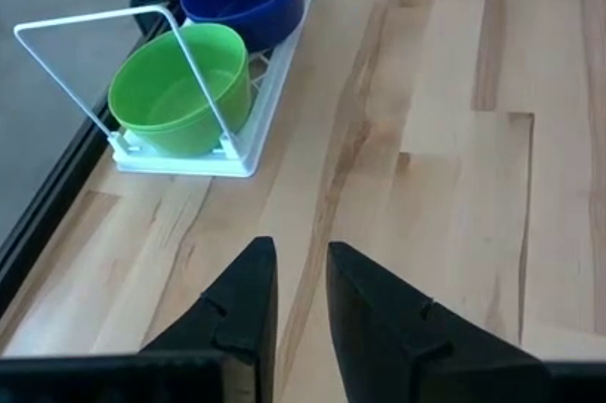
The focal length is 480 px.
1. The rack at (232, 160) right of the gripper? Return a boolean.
False
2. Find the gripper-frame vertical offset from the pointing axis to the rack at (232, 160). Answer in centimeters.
Down 6.1 cm.
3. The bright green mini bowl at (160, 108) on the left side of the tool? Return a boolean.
True
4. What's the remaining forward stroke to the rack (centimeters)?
26.4 cm.
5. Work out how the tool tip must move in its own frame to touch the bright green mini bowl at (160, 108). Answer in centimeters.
Left 10.3 cm; down 3.4 cm; forward 33.3 cm.
